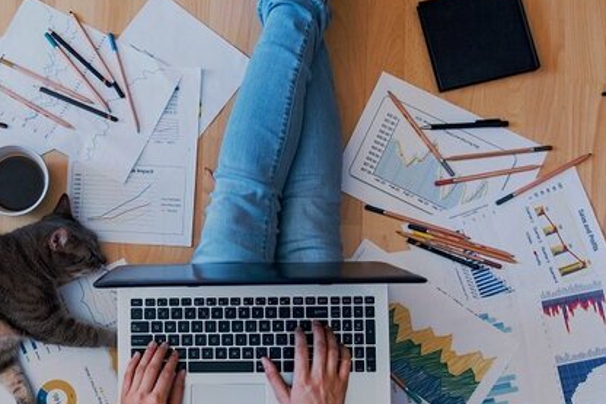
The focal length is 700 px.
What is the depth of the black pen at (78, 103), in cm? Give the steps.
Edge pixels: (39, 88), (118, 121)
Real span across the view ≈ 15.9 cm
Span in pixels = √((118 − 39)² + (121 − 88)²) = 86 px
Depth = focal length × real span ÷ span in pixels = 700 × 15.9 ÷ 86 = 129.4 cm
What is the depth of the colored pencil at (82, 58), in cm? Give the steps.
Edge pixels: (48, 30), (112, 87)
Real span across the view ≈ 16.0 cm
Span in pixels = √((112 − 48)² + (87 − 30)²) = 86 px
Depth = focal length × real span ÷ span in pixels = 700 × 16.0 ÷ 86 = 130.2 cm
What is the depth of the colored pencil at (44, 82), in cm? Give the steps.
Edge pixels: (0, 58), (100, 104)
Real span across the view ≈ 20.7 cm
Span in pixels = √((100 − 0)² + (104 − 58)²) = 110 px
Depth = focal length × real span ÷ span in pixels = 700 × 20.7 ÷ 110 = 131.7 cm
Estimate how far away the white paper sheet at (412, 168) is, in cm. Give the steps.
Edge pixels: (367, 102), (534, 178)
Real span across the view ≈ 33.7 cm
Span in pixels = √((534 − 367)² + (178 − 102)²) = 183 px
Depth = focal length × real span ÷ span in pixels = 700 × 33.7 ÷ 183 = 128.9 cm
